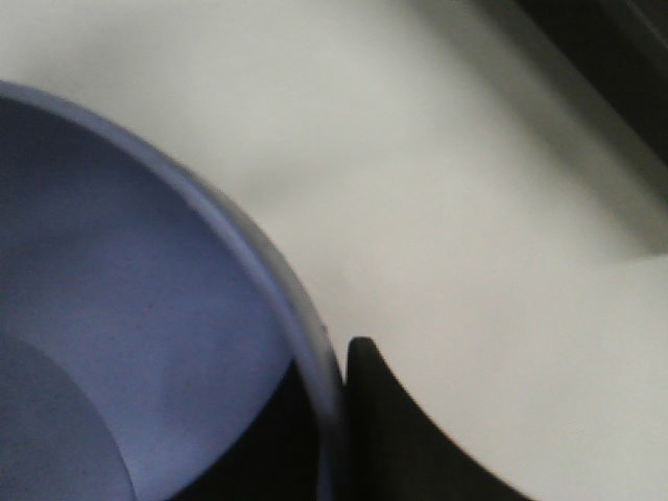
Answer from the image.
Check whether the distance from the camera to the spot at pixel (306, 103) exceeds 60 cm.
No
Please report the distance between the lens and the spot at pixel (399, 425).
About 7.9 cm
How far is the spot at pixel (20, 181) from the spot at pixel (366, 455)?
About 12.0 cm
Does the spot at pixel (366, 455) or the spot at pixel (307, 347) sit farther from the camera?
The spot at pixel (307, 347)
Tell me the distance between the camera and the spot at pixel (20, 181).
About 14.2 cm
how far is it the spot at pixel (307, 347) to the spot at pixel (306, 103)
About 21.7 cm
What's the distance from my viewpoint to the spot at pixel (387, 122)?
About 30.0 cm
What's the depth to the spot at pixel (597, 33)?
About 19.2 cm
